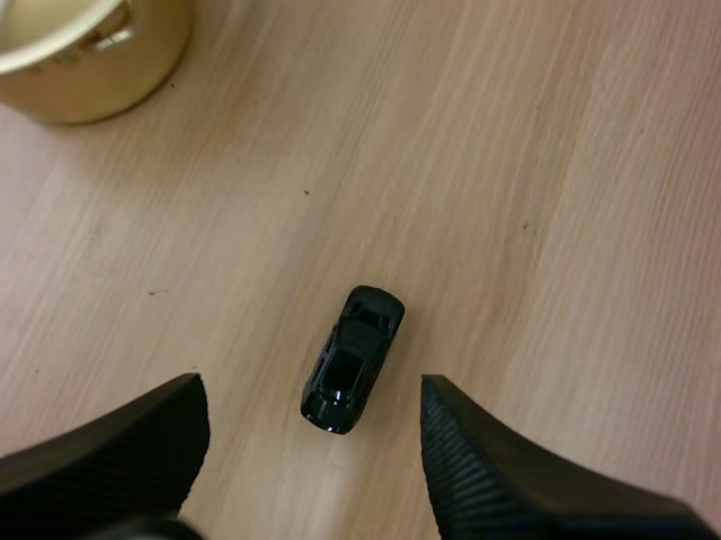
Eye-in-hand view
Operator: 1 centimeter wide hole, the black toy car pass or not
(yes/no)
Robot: no
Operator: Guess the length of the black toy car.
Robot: Probably 6.5 centimeters.
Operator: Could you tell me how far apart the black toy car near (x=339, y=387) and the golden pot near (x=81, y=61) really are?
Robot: About 18.3 centimeters, straight-line.
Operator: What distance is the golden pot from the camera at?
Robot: About 19.1 centimeters from the camera.
